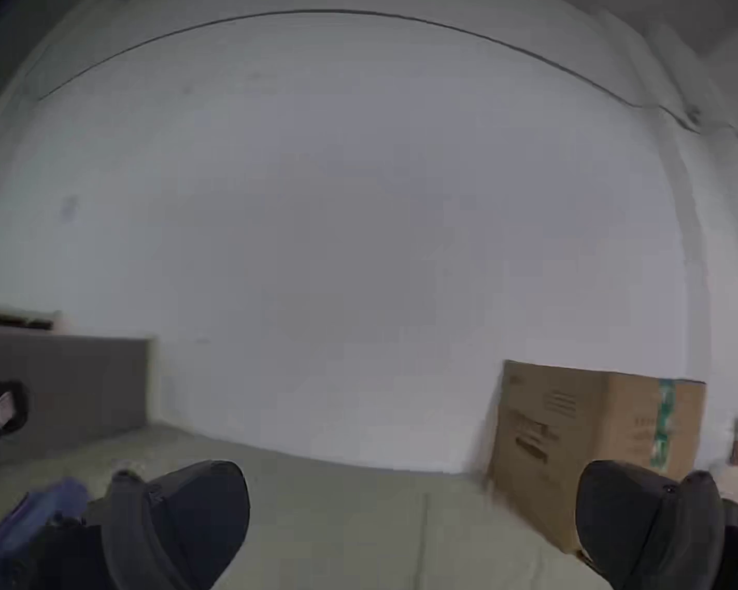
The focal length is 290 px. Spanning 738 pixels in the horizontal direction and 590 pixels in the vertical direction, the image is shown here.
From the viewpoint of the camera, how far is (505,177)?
1217mm

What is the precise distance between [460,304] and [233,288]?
0.935m

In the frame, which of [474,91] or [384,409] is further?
[474,91]

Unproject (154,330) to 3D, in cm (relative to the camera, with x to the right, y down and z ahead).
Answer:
(-100.0, 13.3, 113.7)

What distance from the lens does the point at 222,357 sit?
1118mm

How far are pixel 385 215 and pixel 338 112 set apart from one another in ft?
2.039

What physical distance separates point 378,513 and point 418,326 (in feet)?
2.271

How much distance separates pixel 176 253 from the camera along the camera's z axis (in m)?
1.189

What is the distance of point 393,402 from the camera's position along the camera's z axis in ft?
3.551

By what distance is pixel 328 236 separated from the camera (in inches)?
46.72

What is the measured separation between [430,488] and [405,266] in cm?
85.0

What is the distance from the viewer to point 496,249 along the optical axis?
1.170 metres

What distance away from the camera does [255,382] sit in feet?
3.615

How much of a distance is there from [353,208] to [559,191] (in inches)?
39.77

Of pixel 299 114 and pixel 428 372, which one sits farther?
pixel 299 114

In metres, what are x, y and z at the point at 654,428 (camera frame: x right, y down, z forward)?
(0.756, 0.340, 0.468)

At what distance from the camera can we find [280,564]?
0.393m

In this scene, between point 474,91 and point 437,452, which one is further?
point 474,91

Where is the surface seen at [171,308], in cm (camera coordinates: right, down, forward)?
(-89.2, 3.7, 115.1)

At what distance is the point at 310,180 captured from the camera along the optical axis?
4.022 feet

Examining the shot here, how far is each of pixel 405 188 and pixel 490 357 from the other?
797 millimetres
